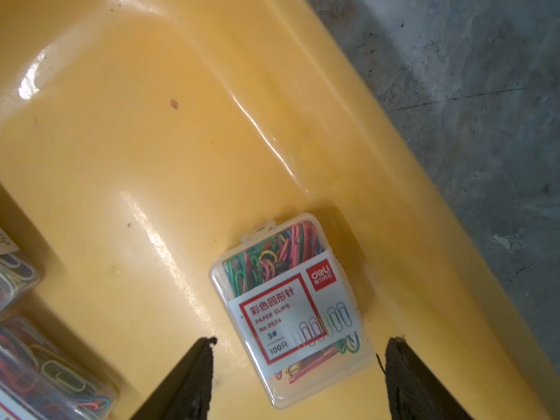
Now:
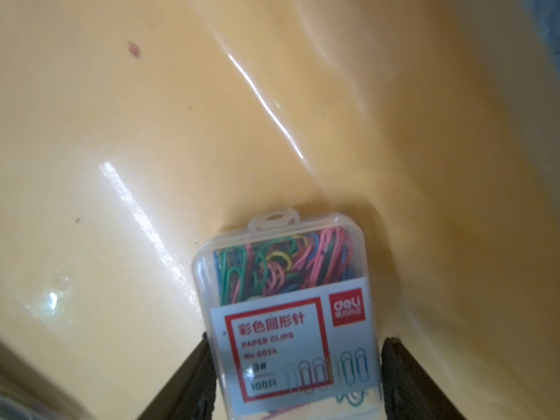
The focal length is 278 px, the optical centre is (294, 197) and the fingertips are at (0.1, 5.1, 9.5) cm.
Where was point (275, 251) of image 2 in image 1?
[264, 251]
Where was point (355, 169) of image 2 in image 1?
[327, 180]
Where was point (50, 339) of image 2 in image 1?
[102, 320]
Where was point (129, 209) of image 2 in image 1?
[166, 217]
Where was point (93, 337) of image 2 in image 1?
[135, 317]
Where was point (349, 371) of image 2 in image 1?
[336, 321]
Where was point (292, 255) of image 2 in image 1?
[276, 251]
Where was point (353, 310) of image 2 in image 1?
[326, 276]
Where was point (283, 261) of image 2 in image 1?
[271, 257]
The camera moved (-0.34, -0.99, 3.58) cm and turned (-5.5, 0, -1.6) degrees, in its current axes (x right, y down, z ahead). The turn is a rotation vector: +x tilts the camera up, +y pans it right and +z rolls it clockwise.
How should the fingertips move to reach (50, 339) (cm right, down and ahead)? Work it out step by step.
Same point in image 1: (102, 320)
Lens distortion: small
With the camera's turn undone = (102, 320) rotated by (5.5, 0, 1.6) degrees = (106, 284)
Parallax in x = 106 - 50 = 56 px
Pixels from centre = 106 - 294 = -188 px
Depth = (focal length * move right - pixels from centre * move ahead) / parallax = (278 * (-0.34) - (-188) * 3.58) / 56 = (-94.52 - (-673.04)) / 56 = 578.52 / 56 = 10.3 cm
Right of the camera ≈ -9.1 cm
Down from the camera ≈ 4.9 cm
From the fingertips = (right, down, depth) - fingertips = (-9.1, 4.9, 10.3) - (0.1, 5.1, 9.5) = (-9.2, -0.2, 0.8) cm
Between the fingers? no
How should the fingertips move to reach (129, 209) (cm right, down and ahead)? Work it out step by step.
Same point in image 1: (166, 217)
Lens distortion: small
With the camera's turn undone = (166, 217) rotated by (5.5, 0, 1.6) degrees = (166, 187)
Parallax in x = 166 - 129 = 37 px
Pixels from centre = 166 - 294 = -128 px
Depth = (focal length * move right - pixels from centre * move ahead) / parallax = (278 * (-0.34) - (-128) * 3.58) / 37 = (-94.52 - (-458.24)) / 37 = 363.72 / 37 = 9.8 cm
Right of the camera = (x - centre x) * depth / focal length = (129 - 294) * 9.8 / 278 = -5.8 cm
Down from the camera = (y - centre y) * depth / focal length = (209 - 197) * 9.8 / 278 = 0.4 cm
From the fingertips = (right, down, depth) - fingertips = (-5.8, 0.4, 9.8) - (0.1, 5.1, 9.5) = (-5.9, -4.7, 0.3) cm
Between the fingers? no
